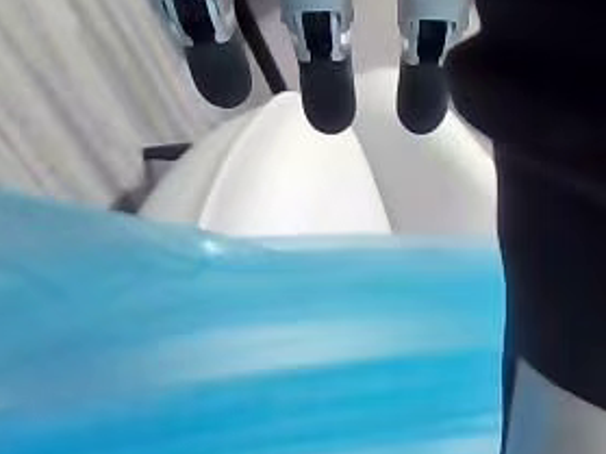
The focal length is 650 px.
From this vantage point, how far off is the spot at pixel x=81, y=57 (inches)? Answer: 43
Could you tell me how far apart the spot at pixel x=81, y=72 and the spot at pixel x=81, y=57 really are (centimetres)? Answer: 3
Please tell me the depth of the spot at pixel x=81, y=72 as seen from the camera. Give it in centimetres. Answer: 110
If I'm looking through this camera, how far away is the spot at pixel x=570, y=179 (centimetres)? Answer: 5
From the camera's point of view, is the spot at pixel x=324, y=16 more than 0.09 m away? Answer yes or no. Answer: yes
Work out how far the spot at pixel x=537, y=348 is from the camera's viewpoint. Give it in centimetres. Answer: 6
